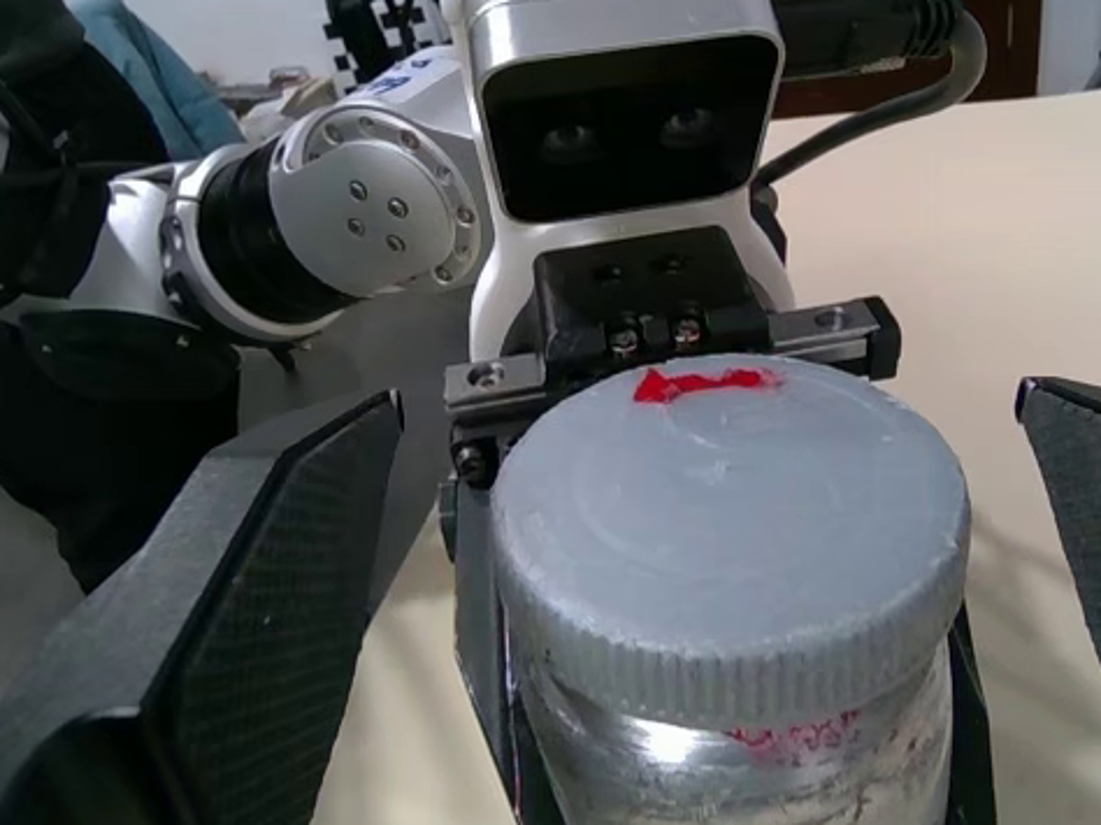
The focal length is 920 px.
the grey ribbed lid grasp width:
4.2cm
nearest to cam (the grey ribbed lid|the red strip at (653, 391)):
the grey ribbed lid
